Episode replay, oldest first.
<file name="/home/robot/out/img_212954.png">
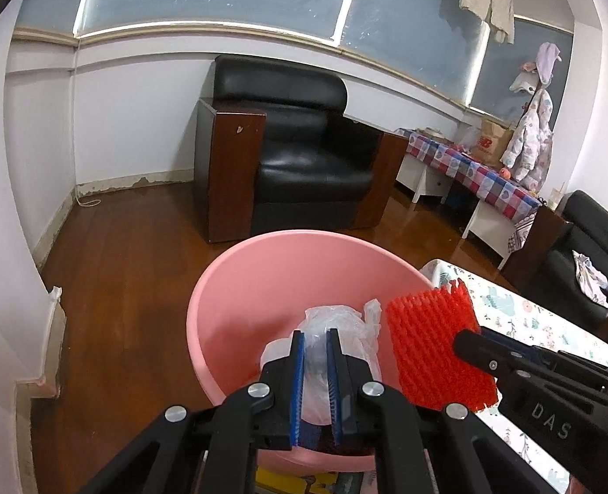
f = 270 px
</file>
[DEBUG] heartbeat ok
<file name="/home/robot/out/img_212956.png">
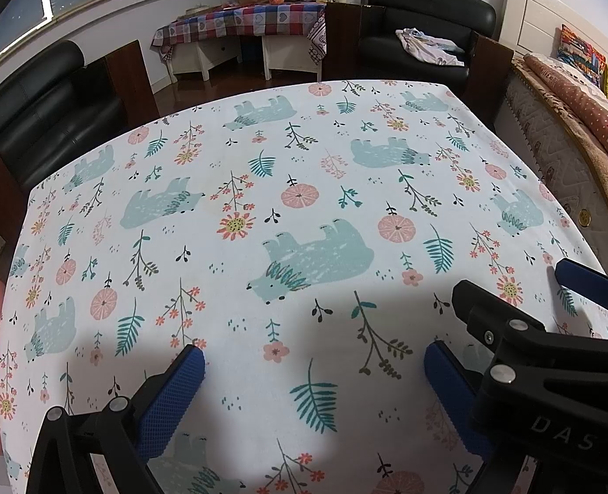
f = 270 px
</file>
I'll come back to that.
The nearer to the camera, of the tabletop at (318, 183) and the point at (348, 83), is the tabletop at (318, 183).
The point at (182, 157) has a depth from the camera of 7.8 inches.
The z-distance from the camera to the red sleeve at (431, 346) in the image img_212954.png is 5.9 inches.
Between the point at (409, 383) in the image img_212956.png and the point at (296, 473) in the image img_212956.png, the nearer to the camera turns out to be the point at (296, 473) in the image img_212956.png.
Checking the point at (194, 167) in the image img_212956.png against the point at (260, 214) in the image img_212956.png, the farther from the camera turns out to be the point at (194, 167) in the image img_212956.png.
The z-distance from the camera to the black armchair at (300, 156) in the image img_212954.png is 45.3 inches.
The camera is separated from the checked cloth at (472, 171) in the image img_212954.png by 59.3 inches.
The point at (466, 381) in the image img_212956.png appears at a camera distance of 2.6 inches.
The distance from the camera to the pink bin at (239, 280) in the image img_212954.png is 9.2 inches.
